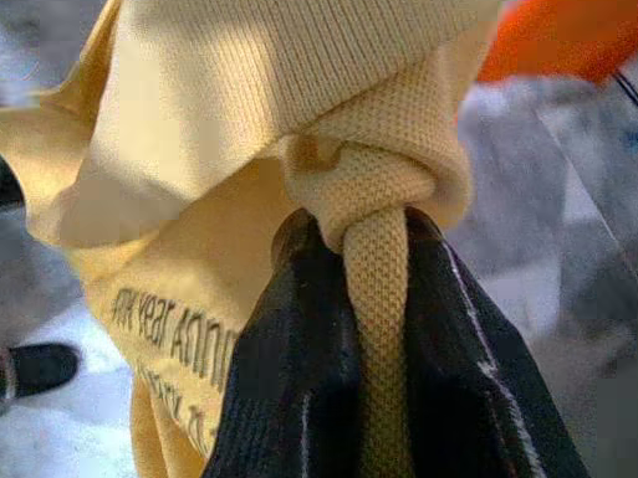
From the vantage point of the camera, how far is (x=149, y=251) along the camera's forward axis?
16.3 centimetres

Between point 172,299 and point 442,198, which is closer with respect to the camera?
point 442,198

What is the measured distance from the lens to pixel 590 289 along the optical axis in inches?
37.39

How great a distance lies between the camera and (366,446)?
0.211 feet

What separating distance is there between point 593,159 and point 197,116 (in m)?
1.090

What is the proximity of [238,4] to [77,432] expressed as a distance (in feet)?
2.450

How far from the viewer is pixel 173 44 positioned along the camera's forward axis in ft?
0.274

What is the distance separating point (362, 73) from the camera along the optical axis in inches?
2.61

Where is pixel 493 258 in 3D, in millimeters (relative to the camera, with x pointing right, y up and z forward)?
(315, -35, 907)

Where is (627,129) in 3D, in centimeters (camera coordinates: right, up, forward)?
(64.8, 23.0, 103.7)

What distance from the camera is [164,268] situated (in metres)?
0.155

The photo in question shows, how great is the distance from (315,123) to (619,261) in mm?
1081

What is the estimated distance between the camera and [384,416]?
64 mm

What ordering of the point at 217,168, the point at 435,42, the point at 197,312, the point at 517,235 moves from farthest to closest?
the point at 517,235 > the point at 197,312 > the point at 217,168 > the point at 435,42

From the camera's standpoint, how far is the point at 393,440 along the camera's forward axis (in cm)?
6.4

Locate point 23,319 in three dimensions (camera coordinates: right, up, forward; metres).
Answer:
(-0.408, -0.111, 0.696)

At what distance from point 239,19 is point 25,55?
82.4 cm

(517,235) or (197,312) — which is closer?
(197,312)

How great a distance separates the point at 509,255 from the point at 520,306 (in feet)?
0.305

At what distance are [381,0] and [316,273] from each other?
0.037m

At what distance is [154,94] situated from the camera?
3.64 inches

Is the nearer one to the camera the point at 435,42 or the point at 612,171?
the point at 435,42

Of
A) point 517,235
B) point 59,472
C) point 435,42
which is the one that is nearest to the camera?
point 435,42
